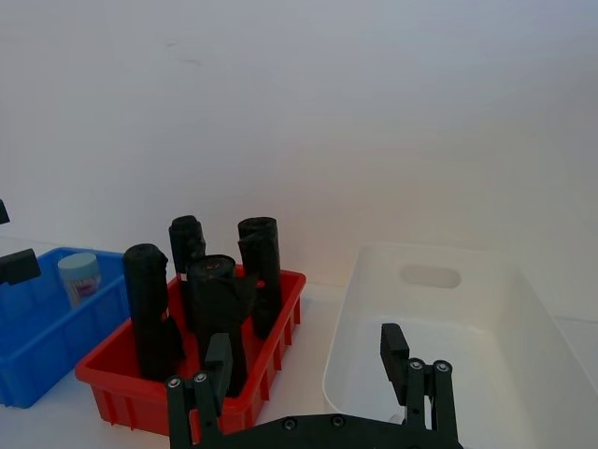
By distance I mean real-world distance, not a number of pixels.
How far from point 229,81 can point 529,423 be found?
0.545 metres

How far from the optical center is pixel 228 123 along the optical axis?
559 millimetres

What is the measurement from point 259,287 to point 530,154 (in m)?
0.379

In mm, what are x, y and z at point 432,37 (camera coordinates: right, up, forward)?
(162, 225, 439)

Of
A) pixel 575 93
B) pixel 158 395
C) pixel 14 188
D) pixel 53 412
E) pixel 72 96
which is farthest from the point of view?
pixel 14 188

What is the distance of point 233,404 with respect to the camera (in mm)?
315

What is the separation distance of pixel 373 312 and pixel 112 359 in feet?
1.098

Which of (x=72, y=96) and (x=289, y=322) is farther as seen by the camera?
(x=72, y=96)

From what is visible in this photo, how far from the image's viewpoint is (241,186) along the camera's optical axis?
0.597m

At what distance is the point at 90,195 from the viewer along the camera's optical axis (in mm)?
692

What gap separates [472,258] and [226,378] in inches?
16.10

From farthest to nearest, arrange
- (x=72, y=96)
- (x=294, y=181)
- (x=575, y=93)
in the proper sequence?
1. (x=72, y=96)
2. (x=294, y=181)
3. (x=575, y=93)

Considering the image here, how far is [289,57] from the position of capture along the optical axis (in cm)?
49.6

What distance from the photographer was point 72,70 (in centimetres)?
59.5

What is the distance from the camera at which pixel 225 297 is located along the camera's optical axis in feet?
1.106

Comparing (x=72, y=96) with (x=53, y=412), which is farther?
(x=72, y=96)

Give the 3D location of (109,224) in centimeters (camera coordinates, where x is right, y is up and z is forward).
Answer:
(-36.4, 0.0, 71.1)

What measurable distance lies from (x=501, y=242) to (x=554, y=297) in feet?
0.384

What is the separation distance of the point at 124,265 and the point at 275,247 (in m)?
0.166

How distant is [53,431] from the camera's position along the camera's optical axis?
369 mm

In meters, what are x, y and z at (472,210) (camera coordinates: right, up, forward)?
(0.243, 0.019, 0.508)

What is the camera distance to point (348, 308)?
40.9cm

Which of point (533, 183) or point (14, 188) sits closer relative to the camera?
point (533, 183)
